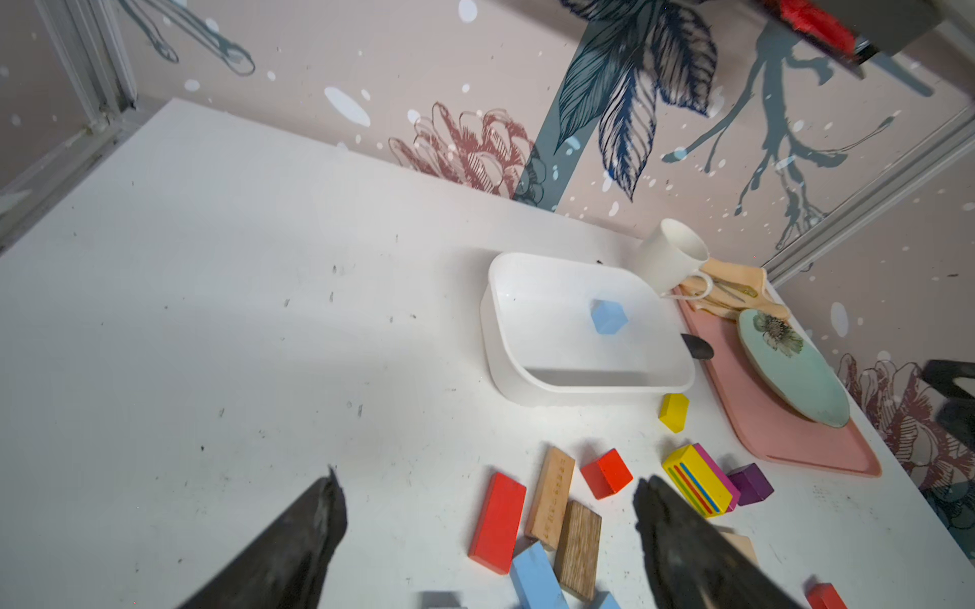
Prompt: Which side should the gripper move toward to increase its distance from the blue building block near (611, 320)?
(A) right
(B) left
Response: (B)

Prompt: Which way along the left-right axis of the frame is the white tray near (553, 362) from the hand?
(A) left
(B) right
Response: (B)

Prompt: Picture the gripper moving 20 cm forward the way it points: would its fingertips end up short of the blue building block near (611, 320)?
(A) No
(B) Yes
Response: (B)

